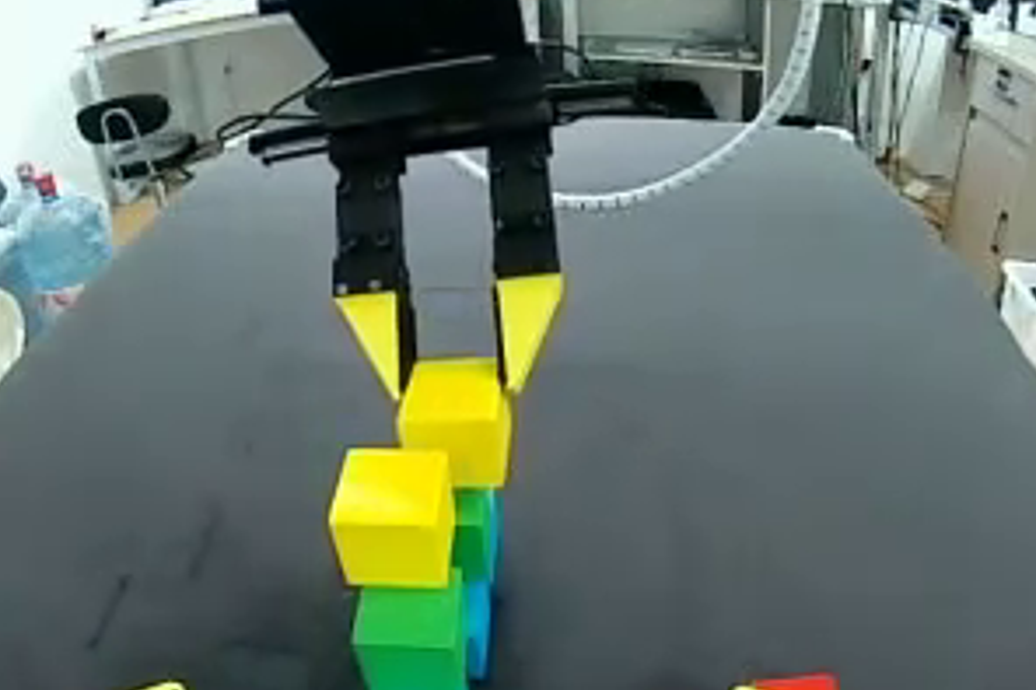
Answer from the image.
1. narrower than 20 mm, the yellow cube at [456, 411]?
No.
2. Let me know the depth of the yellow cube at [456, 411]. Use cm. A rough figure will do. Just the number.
23
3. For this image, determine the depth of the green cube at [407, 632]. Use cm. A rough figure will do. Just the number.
21
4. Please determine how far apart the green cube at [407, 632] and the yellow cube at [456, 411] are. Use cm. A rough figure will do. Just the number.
7
